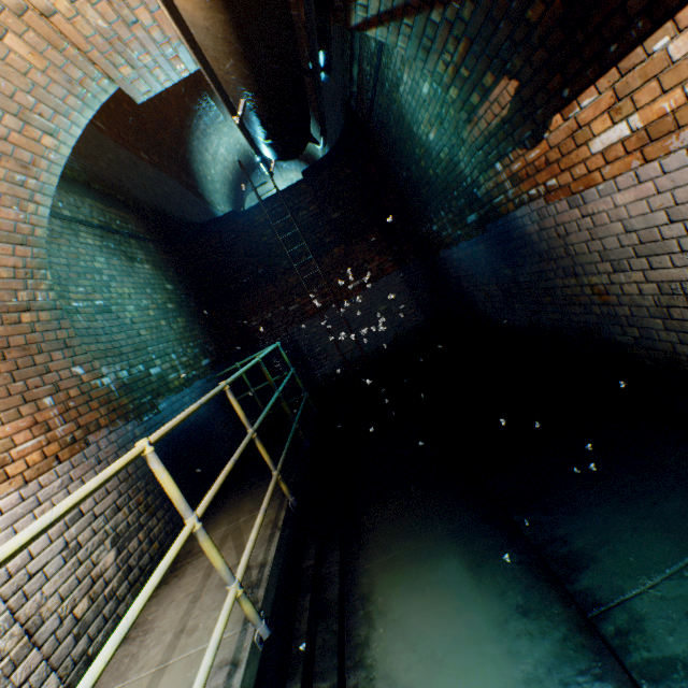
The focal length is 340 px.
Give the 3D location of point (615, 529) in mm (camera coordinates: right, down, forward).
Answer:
(1846, 1261, 2340)

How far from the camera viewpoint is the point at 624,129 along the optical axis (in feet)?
6.37

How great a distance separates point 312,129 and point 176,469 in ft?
40.9

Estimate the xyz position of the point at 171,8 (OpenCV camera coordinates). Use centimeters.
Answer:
(-58, -112, 115)

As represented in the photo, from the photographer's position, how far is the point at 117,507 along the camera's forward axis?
3135 mm

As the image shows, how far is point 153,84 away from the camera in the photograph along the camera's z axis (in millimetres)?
2922

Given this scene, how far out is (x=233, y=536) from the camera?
3053 millimetres

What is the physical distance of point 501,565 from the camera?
2.68 metres

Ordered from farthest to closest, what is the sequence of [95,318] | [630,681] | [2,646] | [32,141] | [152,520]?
[95,318] → [152,520] → [32,141] → [2,646] → [630,681]

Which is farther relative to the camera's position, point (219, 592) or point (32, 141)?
point (32, 141)

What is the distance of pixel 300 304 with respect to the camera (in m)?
7.74

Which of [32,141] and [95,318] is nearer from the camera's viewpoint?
[32,141]

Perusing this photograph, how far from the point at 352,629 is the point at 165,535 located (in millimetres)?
2034

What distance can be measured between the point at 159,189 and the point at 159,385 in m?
5.86

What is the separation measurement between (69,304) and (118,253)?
179cm

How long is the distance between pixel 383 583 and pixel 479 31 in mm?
4344

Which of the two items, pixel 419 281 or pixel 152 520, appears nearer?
pixel 152 520

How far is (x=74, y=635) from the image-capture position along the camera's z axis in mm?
2369

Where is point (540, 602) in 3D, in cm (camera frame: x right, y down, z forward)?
(132, 174, 231)

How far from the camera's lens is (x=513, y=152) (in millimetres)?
2877

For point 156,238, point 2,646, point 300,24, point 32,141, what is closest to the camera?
point 2,646

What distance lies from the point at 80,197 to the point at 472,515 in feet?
21.4

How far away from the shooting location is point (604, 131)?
205 cm
